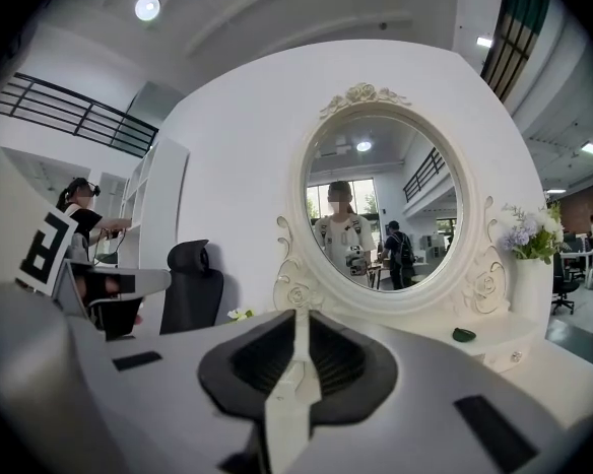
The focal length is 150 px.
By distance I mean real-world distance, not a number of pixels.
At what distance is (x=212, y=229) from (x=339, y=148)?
2.219 ft

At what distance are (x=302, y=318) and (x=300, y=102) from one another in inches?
32.89

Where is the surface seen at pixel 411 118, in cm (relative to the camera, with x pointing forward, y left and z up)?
(33.3, -35.4, 37.2)

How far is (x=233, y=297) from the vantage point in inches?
24.81

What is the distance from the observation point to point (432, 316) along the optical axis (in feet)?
0.889

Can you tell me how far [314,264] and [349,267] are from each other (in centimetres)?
9.5

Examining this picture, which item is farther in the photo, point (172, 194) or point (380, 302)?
point (172, 194)

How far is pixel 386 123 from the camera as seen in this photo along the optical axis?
0.389 meters

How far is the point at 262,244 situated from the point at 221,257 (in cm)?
24.9

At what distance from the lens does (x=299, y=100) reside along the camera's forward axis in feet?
1.814

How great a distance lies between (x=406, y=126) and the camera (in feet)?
1.185

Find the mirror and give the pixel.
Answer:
(384, 207)

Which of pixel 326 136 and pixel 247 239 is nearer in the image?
pixel 326 136

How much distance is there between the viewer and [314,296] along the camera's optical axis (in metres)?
0.393

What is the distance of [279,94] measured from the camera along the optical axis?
618mm

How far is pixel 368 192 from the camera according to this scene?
429 mm

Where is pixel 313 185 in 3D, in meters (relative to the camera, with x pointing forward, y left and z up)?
(0.458, -0.051, 0.160)

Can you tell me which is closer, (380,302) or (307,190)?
(380,302)
